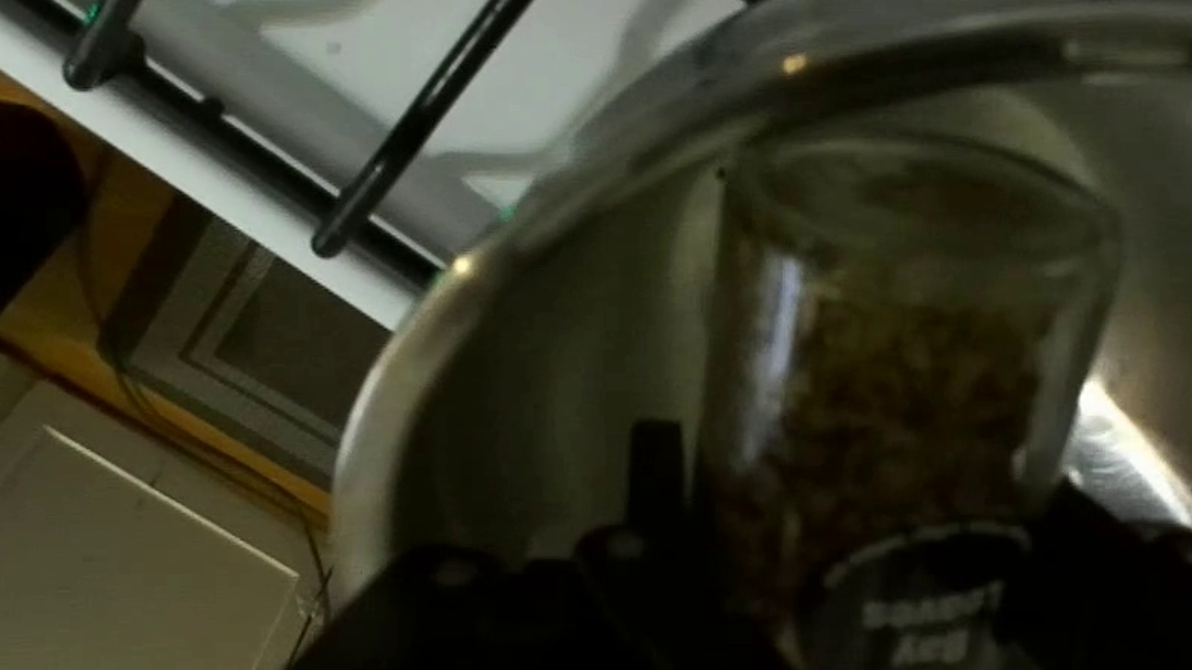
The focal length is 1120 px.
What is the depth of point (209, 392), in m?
1.679
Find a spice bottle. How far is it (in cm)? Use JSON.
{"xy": [920, 255], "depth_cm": 11.0}
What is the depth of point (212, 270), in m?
1.536
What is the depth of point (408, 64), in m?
0.273
